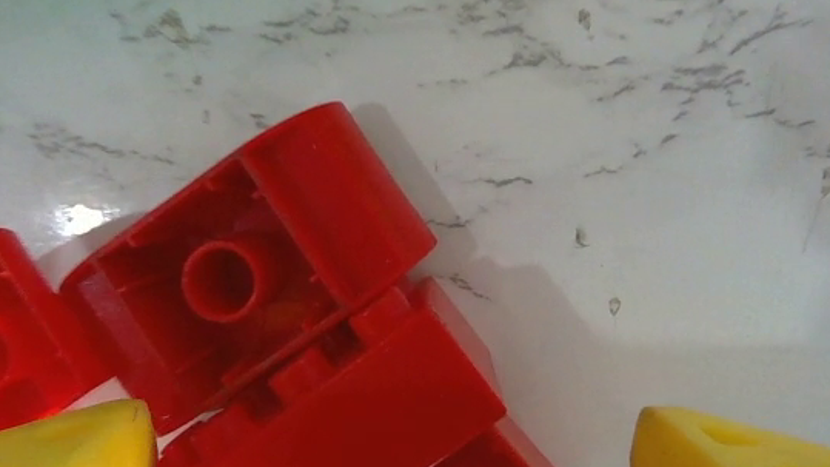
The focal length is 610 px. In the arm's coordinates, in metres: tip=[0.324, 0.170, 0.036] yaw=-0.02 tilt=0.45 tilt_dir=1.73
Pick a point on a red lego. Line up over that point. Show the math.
Red lego: at (296, 228)
Spot straight below the gripper: (394, 436)
Error right in the image ≈ -0.016 m
Error up in the image ≈ 0.032 m
Image right, in the arm's axes = (cos(yaw), sin(yaw)) = (cos(-0.02), sin(-0.02)) = (1.000, -0.020)
Image up, in the arm's axes = (-sin(yaw), cos(yaw)) = (0.020, 1.000)
Move = error right * image right + error up * image up = -0.016 * (1.000, -0.020) + 0.032 * (0.020, 1.000) = (-0.015, 0.032) m
Goal = tip + move = (0.324, 0.170) + (-0.015, 0.032) = (0.309, 0.202) m
Length of the move = sqrt((-0.015)^2 + 0.032^2) = 0.035 m
Lined up before moving (within 0.02 m)? 0.035 >= 0.02, so no
